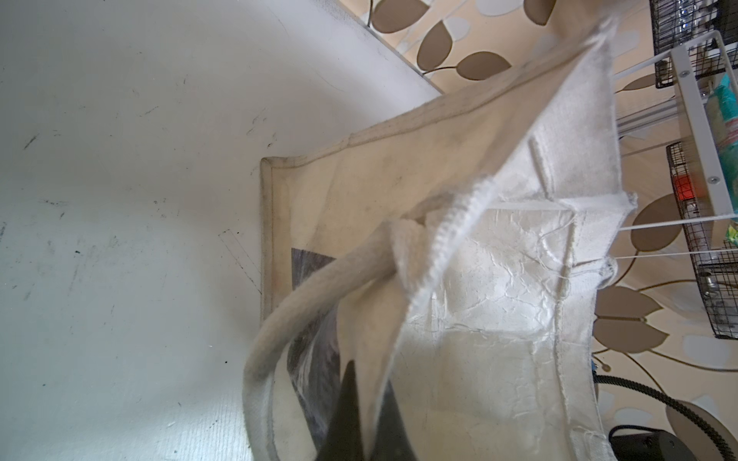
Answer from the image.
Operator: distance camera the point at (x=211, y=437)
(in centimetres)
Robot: 23 centimetres
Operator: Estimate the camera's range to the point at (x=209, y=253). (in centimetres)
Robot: 25 centimetres
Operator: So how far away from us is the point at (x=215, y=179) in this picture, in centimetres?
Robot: 27 centimetres
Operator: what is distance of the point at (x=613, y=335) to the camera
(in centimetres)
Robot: 66 centimetres
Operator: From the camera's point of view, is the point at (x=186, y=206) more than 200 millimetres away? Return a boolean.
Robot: true
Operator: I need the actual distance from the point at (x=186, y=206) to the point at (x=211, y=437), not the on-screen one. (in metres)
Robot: 0.20 metres
